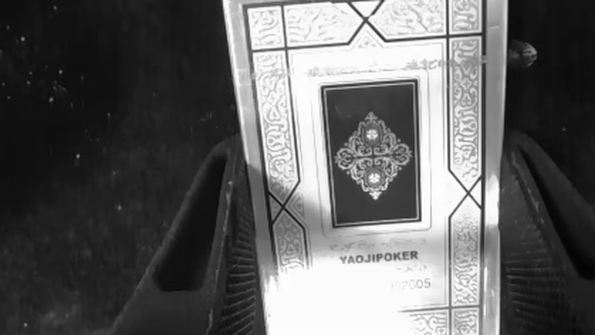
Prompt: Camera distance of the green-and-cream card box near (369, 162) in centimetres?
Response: 9.6 cm

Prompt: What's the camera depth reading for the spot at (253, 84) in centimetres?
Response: 9.3 cm

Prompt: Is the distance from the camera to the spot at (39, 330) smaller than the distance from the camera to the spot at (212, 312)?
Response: No

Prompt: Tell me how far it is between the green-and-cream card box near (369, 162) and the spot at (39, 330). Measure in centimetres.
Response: 10.7 cm

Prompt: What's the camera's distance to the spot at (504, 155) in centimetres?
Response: 9.6 cm

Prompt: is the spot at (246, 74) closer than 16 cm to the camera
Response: Yes

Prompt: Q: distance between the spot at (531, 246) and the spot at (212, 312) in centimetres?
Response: 5.9 cm

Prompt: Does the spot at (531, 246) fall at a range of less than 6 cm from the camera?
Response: No

